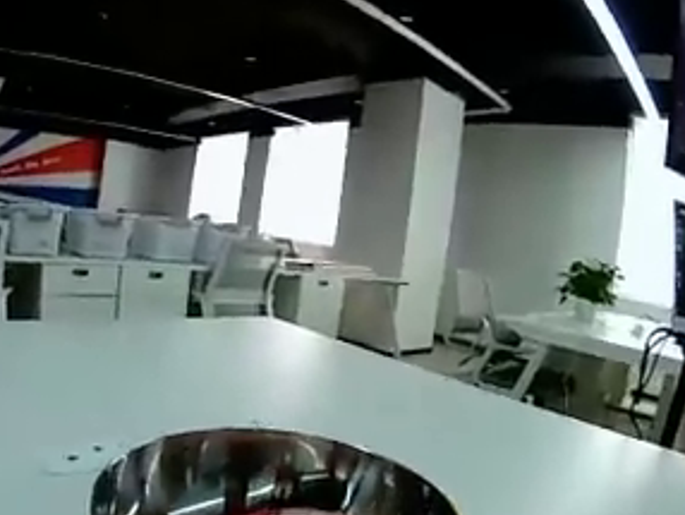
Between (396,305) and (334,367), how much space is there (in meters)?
3.372

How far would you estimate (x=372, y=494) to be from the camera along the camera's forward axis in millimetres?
309

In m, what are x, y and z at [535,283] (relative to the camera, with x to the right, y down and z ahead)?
(1.872, 0.224, 4.658)

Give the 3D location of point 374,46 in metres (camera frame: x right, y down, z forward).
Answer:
(0.297, -1.841, 4.142)

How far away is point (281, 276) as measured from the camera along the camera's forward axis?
3.118 m

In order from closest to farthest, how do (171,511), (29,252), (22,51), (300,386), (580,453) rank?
(171,511), (580,453), (300,386), (29,252), (22,51)

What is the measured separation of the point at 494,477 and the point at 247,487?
0.323 metres

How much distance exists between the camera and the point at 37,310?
1995 mm

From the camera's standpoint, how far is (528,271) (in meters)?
4.719

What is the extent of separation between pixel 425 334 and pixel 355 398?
4060mm

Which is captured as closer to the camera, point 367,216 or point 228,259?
point 228,259

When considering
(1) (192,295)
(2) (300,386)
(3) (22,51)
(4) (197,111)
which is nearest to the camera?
(2) (300,386)

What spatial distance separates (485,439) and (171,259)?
2210 mm

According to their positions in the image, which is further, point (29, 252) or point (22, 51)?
point (22, 51)

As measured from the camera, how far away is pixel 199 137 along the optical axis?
6.485 metres

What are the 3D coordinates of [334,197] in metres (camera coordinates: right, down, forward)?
(-0.086, -0.643, 5.404)

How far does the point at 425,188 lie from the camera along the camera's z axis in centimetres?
448.2

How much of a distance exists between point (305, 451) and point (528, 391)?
88.18 inches

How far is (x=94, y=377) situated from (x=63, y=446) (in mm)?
223

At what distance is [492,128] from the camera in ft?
16.866

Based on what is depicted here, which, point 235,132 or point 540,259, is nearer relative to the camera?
point 540,259

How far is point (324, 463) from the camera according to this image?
1.071 feet

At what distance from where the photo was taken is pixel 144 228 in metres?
2.428
